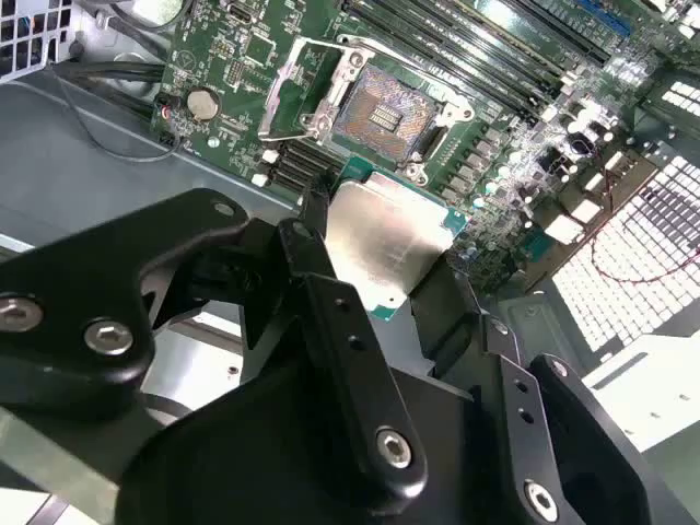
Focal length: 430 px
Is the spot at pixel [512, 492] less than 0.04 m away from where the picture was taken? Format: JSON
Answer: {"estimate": false}
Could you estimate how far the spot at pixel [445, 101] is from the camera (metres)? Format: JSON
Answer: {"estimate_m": 0.29}
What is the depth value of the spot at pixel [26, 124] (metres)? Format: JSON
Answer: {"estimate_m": 0.25}
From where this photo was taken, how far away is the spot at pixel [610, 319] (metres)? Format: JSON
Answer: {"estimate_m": 0.26}
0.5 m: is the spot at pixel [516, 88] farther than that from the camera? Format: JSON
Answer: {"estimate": false}
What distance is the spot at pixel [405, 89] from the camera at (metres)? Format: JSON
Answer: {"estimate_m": 0.28}
